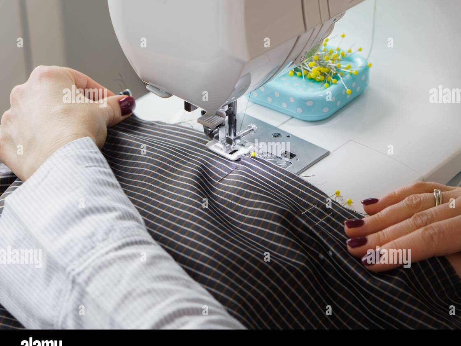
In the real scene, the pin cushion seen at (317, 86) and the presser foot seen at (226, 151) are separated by 4.6 inches, point to point.
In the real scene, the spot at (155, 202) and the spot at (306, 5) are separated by 6.5 inches, point to point.
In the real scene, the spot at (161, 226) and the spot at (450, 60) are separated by 11.0 inches, point to point.
